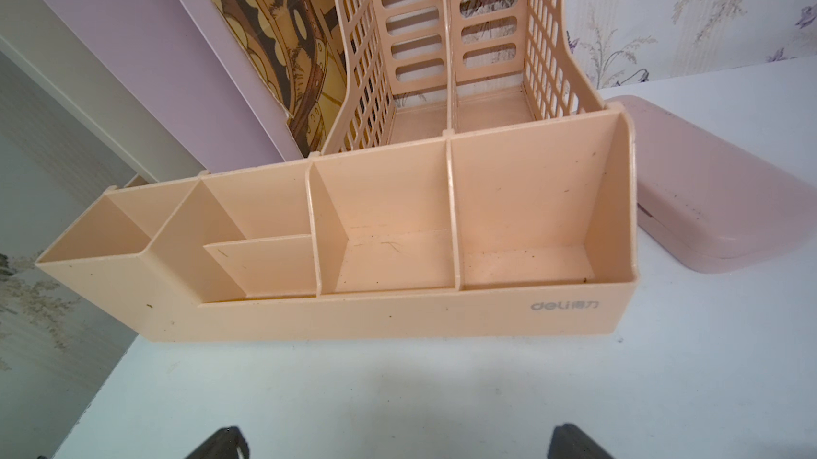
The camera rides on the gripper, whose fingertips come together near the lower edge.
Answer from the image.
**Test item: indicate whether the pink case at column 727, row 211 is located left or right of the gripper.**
right

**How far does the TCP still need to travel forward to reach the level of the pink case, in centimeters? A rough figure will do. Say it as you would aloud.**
eleven centimetres

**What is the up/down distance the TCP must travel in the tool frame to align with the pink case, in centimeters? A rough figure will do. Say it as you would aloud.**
three centimetres up

